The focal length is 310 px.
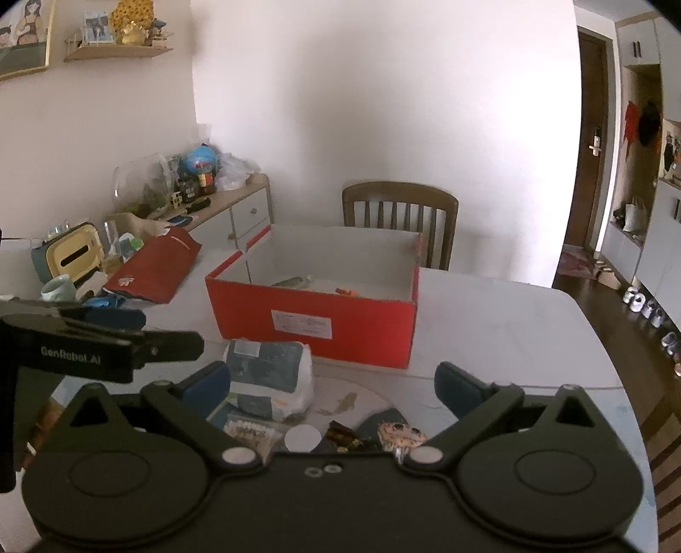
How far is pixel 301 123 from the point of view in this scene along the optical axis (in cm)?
115.0

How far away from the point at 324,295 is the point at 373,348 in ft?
0.310

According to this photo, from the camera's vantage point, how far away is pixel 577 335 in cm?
41.6

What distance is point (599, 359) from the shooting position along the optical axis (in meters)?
0.362

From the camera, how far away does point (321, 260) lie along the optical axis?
587 mm

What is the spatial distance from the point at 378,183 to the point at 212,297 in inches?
36.39

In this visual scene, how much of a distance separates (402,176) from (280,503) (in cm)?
124.6

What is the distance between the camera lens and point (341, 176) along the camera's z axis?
4.034ft

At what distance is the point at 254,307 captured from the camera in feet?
1.344

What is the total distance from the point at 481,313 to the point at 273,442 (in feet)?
1.251

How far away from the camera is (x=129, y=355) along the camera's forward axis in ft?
0.425

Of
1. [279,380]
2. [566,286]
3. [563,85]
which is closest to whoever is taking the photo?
[279,380]

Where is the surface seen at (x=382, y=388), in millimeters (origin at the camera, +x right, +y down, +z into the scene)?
(61, 120, 379)

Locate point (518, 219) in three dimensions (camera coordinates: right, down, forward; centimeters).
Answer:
(74.3, -28.9, 110.2)

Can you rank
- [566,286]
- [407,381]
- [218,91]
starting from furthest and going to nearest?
[566,286], [218,91], [407,381]

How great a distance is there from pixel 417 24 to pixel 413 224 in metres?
0.815

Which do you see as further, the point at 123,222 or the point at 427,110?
the point at 427,110

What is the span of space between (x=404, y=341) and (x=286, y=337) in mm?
159

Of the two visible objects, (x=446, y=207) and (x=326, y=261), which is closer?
(x=326, y=261)

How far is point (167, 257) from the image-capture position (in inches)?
25.14

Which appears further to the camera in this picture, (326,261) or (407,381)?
(326,261)

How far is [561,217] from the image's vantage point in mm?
1028

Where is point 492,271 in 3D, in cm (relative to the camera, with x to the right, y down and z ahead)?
(68.8, -8.4, 125.1)
